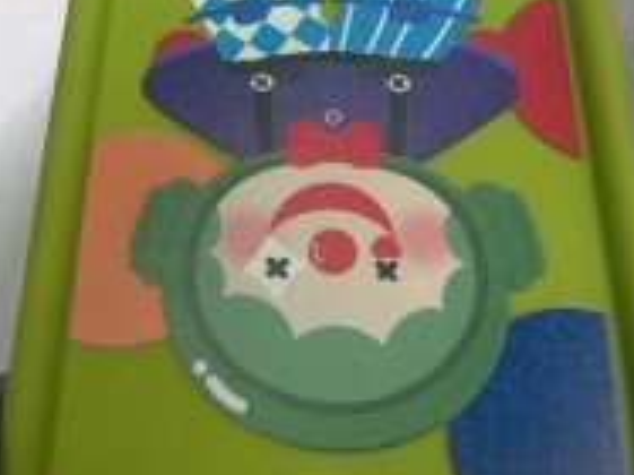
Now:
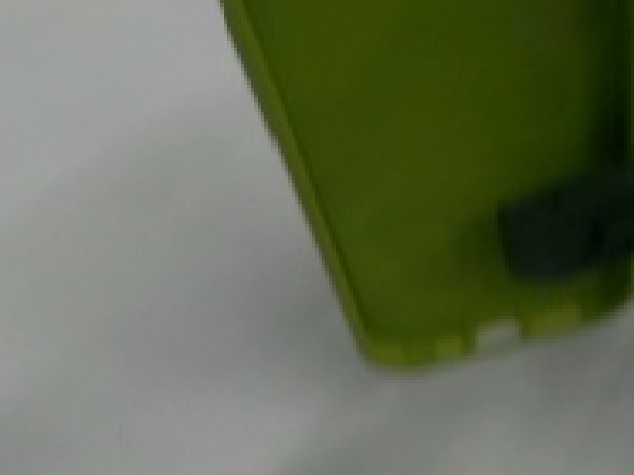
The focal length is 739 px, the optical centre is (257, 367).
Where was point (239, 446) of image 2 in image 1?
hidden
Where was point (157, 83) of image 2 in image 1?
out of view
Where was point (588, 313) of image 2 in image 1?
moved
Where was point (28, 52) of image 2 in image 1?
out of view
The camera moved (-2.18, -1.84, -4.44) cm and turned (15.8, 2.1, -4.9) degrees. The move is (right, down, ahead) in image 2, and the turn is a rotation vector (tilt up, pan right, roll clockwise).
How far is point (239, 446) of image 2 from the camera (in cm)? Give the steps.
Same point in image 1: hidden, so can't triangulate
Depth by eye ≈ 22.8 cm
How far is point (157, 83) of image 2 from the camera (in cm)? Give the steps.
Same point in image 1: out of view, so can't triangulate
Depth by eye ≈ 31.9 cm
